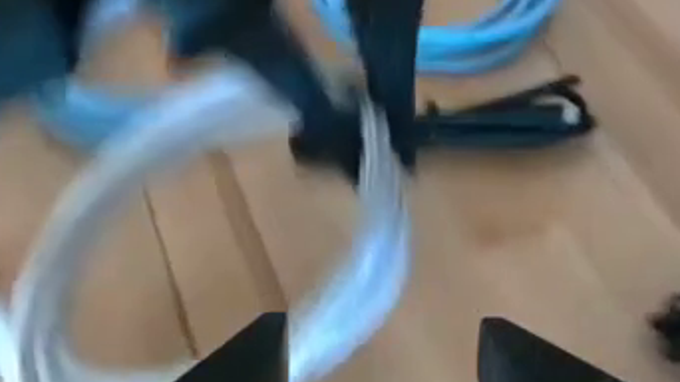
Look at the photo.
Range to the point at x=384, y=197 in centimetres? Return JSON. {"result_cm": 19.1}
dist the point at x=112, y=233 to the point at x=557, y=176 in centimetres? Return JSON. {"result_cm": 21.5}
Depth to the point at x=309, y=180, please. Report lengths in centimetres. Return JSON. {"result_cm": 31.9}
